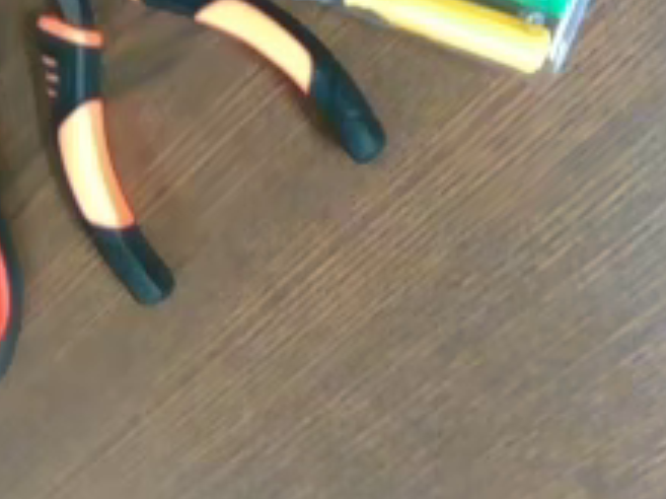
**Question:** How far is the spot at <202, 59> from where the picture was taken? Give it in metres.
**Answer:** Around 0.290 metres.

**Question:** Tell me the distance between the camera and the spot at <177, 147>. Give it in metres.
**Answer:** Around 0.297 metres.

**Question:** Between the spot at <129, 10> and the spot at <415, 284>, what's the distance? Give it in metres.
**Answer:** Around 0.118 metres.

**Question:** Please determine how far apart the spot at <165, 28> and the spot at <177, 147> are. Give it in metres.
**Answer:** Around 0.036 metres.

